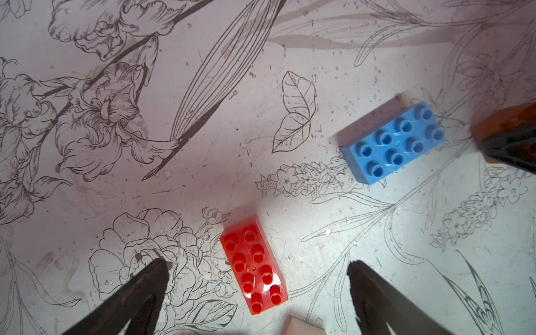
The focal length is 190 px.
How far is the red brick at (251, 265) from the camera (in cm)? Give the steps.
Real size ≈ 3.2 cm
Edge pixels: (234, 273), (273, 257)
Size in the image = √((273 − 234)² + (273 − 257)²) = 42 px
Distance = focal length × real size ÷ size in the image = 190 × 3.2 ÷ 42 = 14.5 cm
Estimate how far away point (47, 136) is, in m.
0.172
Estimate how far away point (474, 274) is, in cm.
15.8
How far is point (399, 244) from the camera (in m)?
0.160
